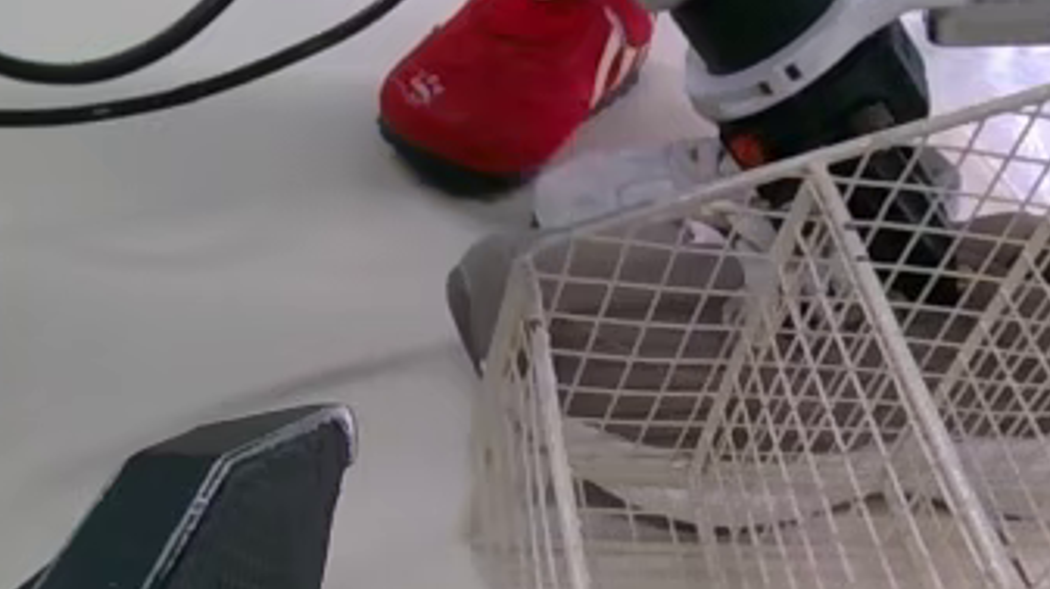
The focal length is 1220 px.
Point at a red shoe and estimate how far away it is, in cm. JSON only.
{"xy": [478, 107], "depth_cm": 45.3}
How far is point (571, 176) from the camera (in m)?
0.481
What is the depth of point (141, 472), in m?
0.076
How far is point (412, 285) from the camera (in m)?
0.421
